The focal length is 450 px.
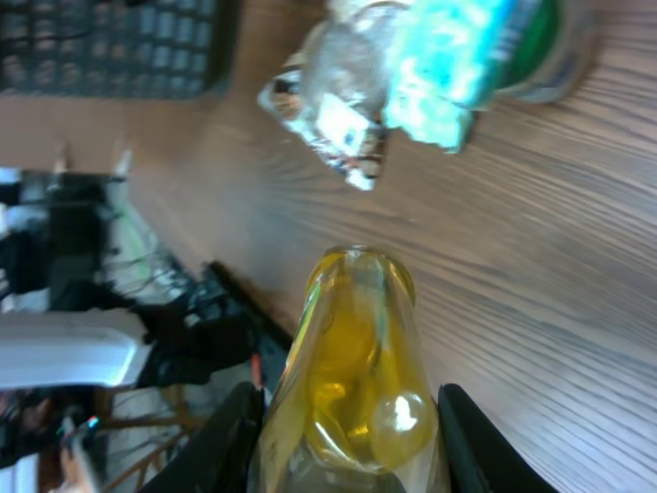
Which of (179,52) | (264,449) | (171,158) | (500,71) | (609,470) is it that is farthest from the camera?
(171,158)

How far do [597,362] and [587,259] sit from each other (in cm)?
6.9

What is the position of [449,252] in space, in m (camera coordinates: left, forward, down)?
(-0.102, 0.365, 0.005)

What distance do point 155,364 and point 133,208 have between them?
0.55 m

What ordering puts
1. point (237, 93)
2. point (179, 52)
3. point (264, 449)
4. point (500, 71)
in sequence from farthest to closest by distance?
1. point (237, 93)
2. point (179, 52)
3. point (500, 71)
4. point (264, 449)

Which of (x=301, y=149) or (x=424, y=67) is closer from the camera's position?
(x=424, y=67)

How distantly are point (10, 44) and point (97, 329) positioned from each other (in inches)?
11.71

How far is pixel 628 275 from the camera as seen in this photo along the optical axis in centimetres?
26.4

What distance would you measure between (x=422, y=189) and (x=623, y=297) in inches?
6.92

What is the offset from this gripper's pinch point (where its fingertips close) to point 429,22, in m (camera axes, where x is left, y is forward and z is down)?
(-0.046, 0.136, -0.154)

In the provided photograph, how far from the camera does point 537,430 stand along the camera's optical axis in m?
0.32

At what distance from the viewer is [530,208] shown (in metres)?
0.31

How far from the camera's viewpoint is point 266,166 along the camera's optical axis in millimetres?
558

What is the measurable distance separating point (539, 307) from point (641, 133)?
13.1 cm

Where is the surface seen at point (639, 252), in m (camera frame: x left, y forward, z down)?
(-0.193, 0.258, 0.004)

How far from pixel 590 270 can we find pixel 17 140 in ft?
3.09

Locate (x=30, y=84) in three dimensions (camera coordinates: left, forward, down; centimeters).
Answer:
(31.7, 49.5, -17.3)

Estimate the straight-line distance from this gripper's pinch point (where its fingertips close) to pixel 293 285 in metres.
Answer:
0.44

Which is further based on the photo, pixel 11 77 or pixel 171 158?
pixel 171 158

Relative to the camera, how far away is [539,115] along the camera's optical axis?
299 millimetres

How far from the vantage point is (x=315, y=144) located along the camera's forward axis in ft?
1.45

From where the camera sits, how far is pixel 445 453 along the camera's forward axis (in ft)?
0.26

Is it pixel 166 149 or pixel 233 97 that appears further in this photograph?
pixel 166 149

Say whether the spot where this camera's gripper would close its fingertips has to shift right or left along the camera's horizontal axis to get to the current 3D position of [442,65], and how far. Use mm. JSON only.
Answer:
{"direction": "right", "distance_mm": 53}

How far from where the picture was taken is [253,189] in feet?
1.92

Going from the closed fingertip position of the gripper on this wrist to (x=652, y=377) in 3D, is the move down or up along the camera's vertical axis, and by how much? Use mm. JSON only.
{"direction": "down", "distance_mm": 47}

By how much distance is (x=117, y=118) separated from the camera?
926mm
